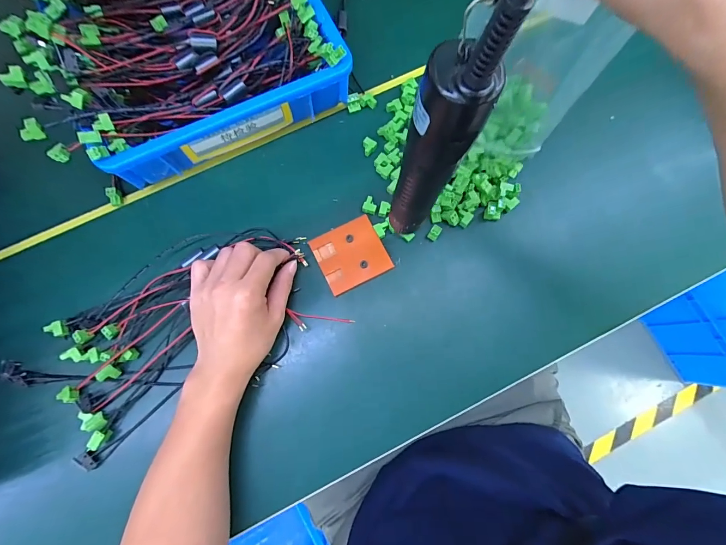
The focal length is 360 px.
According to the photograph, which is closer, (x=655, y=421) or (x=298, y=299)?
(x=298, y=299)

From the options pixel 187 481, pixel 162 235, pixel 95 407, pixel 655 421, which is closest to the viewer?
pixel 187 481

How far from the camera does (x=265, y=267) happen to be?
1.161 feet

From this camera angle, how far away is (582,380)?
107.2cm

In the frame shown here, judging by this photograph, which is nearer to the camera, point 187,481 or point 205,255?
point 187,481

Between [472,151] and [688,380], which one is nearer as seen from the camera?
[472,151]

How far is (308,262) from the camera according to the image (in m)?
0.412

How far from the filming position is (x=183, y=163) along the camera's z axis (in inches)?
16.80

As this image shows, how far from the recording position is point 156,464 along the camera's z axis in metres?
0.332

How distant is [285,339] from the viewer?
398 millimetres

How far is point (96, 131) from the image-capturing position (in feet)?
1.176

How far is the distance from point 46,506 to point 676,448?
4.455 ft

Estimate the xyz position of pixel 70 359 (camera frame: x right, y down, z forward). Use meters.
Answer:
(-0.322, 0.096, 0.392)

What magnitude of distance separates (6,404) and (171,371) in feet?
0.529

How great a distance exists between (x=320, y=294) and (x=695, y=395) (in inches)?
48.49

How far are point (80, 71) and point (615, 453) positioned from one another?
1.388 m

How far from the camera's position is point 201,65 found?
0.402 m

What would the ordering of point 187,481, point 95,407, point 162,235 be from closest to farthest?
point 187,481 < point 95,407 < point 162,235

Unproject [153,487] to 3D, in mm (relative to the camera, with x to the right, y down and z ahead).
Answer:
(-188, 194, 321)

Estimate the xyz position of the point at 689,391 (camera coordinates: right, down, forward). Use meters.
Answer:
(0.944, 0.345, 1.030)

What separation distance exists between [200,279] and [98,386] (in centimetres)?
17.0

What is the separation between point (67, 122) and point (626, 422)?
4.533 ft

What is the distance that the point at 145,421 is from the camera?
38.7 centimetres
